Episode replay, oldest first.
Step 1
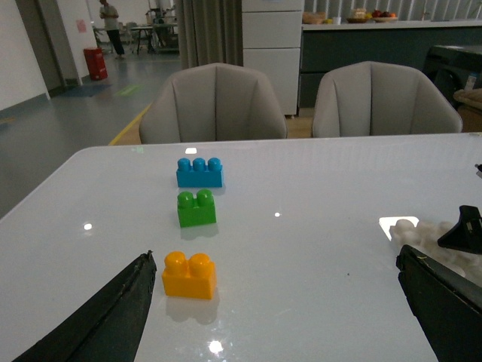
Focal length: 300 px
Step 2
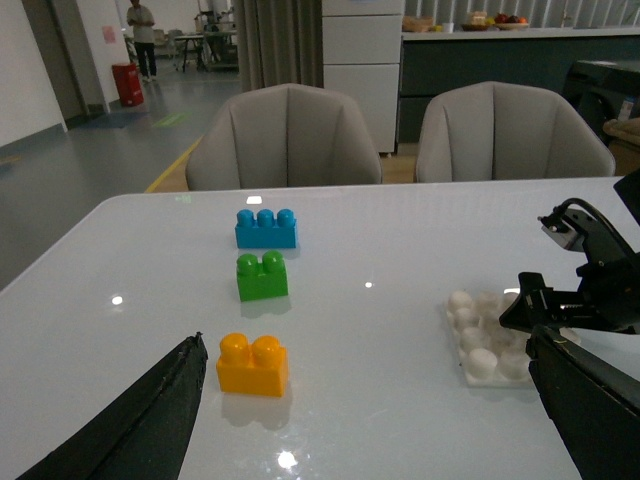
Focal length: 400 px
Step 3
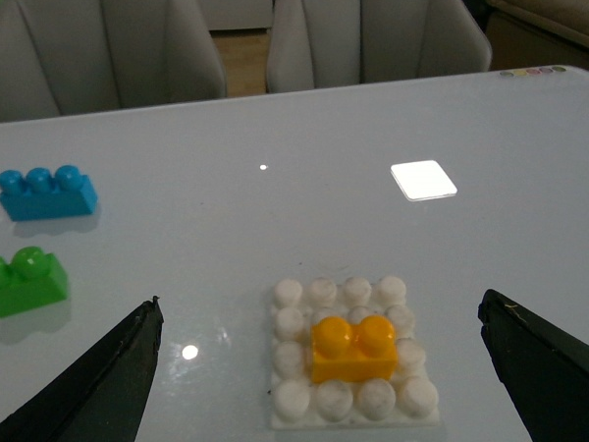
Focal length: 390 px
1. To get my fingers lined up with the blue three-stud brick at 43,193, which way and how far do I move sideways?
Left: 27.3 centimetres.
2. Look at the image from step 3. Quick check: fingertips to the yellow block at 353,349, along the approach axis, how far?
Around 12.3 centimetres.
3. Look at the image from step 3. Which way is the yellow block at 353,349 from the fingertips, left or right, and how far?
Right: 5.0 centimetres.
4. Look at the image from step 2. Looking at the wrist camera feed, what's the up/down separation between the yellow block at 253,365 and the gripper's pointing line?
Down: 22.0 centimetres.
